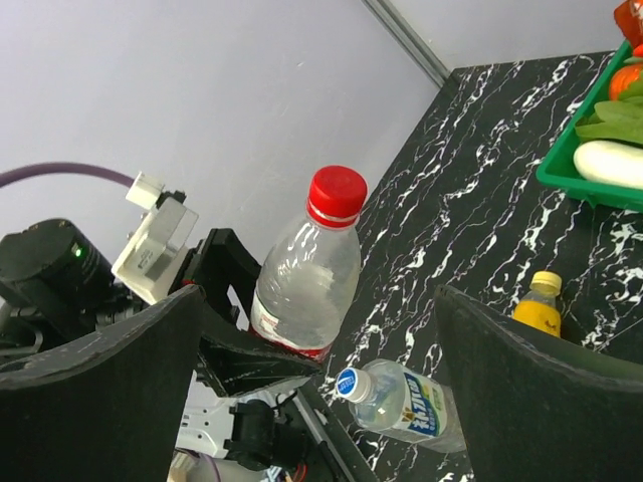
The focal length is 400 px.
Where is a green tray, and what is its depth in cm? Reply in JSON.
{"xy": [557, 171], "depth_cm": 49.6}
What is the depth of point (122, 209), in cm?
72.1
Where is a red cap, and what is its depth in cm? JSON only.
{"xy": [338, 190], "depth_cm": 21.1}
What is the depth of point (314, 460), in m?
0.616
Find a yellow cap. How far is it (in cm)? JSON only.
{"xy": [546, 278], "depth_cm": 45.4}
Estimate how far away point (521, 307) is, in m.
0.444
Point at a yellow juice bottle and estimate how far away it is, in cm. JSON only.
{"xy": [537, 311], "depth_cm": 42.9}
